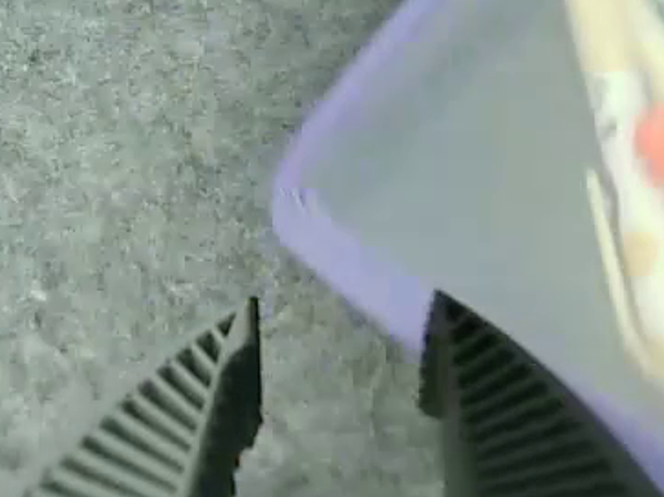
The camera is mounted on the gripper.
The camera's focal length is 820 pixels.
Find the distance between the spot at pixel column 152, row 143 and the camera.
In camera coordinates, the spot at pixel column 152, row 143 has a depth of 0.211 meters.
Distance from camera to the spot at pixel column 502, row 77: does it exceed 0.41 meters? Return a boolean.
False
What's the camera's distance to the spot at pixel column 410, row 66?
In this image, the depth of the spot at pixel column 410, row 66 is roughly 0.197 meters.
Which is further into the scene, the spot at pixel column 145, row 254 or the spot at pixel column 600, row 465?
Between the spot at pixel column 145, row 254 and the spot at pixel column 600, row 465, the object deeper in the scene is the spot at pixel column 145, row 254.
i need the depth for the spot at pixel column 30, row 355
The spot at pixel column 30, row 355 appears at a camera distance of 0.208 meters.
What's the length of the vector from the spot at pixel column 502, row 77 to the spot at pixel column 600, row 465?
Straight-line distance, the spot at pixel column 502, row 77 to the spot at pixel column 600, row 465: 0.109 meters.
